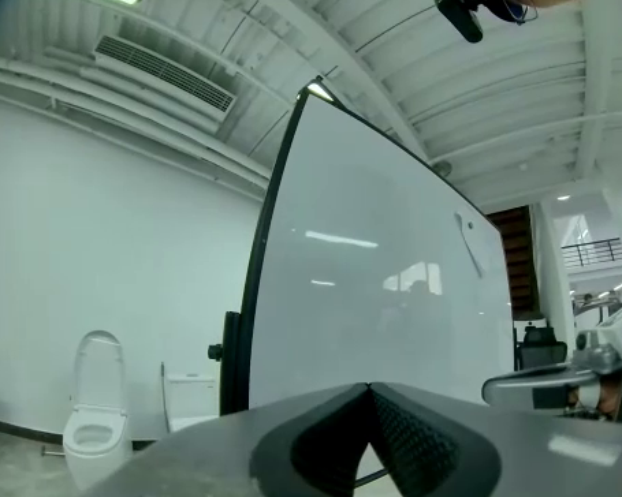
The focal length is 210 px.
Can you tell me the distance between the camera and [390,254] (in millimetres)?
438

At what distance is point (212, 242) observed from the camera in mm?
1932

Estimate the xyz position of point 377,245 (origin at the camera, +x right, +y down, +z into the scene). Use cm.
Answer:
(14.4, -0.9, 43.1)

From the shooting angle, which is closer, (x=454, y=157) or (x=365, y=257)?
(x=365, y=257)

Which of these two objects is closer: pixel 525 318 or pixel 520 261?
pixel 525 318

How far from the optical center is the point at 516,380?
0.100m

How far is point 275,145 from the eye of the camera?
2.002 metres

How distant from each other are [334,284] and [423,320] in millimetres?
257

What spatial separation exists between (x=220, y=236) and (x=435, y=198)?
1.875 metres

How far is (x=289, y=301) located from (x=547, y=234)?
3.112 m

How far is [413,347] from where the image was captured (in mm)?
392

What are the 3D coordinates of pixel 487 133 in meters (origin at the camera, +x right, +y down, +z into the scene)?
(1.439, -1.079, 1.283)

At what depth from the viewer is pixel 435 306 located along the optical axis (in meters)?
0.456

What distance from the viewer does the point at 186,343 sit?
1.594 m

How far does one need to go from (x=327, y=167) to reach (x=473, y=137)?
1843 mm

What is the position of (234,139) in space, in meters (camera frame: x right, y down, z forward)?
(-0.782, -1.076, 1.989)

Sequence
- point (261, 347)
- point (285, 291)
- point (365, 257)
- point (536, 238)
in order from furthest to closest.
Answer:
point (536, 238)
point (365, 257)
point (285, 291)
point (261, 347)

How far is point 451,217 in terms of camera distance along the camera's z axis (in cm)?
61.0

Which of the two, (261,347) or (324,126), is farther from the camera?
(324,126)

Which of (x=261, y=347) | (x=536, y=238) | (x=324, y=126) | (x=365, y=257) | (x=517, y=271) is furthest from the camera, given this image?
(x=517, y=271)

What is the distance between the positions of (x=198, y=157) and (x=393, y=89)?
1784 millimetres

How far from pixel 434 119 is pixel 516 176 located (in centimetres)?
123.3

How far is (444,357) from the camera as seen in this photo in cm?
42.4
